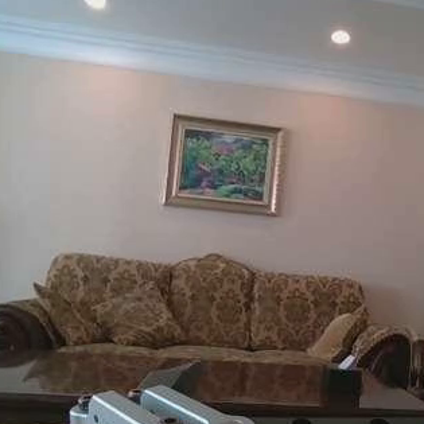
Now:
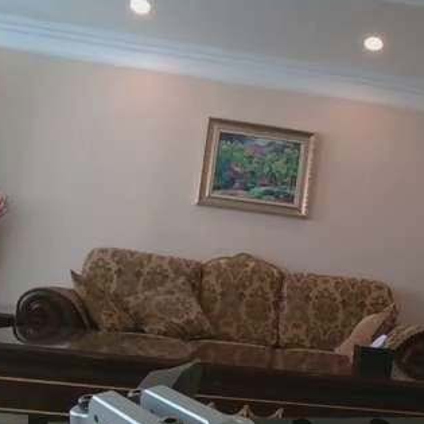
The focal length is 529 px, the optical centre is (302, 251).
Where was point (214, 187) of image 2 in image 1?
[181, 187]
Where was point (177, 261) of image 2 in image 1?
[144, 265]
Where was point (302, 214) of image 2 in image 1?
[271, 212]
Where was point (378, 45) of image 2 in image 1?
[346, 38]
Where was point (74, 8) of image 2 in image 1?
[26, 2]
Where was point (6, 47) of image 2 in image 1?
out of view
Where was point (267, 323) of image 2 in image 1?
[238, 326]
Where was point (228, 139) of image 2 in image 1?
[193, 136]
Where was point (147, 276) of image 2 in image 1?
[114, 282]
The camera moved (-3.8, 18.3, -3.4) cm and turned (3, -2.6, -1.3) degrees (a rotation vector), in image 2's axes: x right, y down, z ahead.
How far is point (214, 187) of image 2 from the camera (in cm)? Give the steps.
In image 1: (181, 187)
Lens distortion: small
Corrected for the turn = (181, 187) rotated by (-3, 2.6, 1.3) degrees = (208, 213)
Shift in y = 213 − 187 = 26 px
Pixels from centre = 213 − 251 = -38 px
Depth = (focal length × move down − pixels from centre × move ahead) / shift = (529 × 18.3 − (-38) × (-3.4)) / 26 = (9680.7 − 129.2) / 26 = 9551.5 / 26 = 367.4 cm
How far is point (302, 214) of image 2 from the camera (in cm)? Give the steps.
In image 1: (271, 212)
Lens distortion: small
Corrected for the turn = (271, 212) rotated by (-3, 2.6, 1.3) degrees = (296, 239)
Shift in y = 239 − 214 = 25 px
Pixels from centre = 239 − 251 = -12 px
Depth = (focal length × move down − pixels from centre × move ahead) / shift = (529 × 18.3 − (-12) × (-3.4)) / 25 = (9680.7 − 40.8) / 25 = 9639.9 / 25 = 385.6 cm
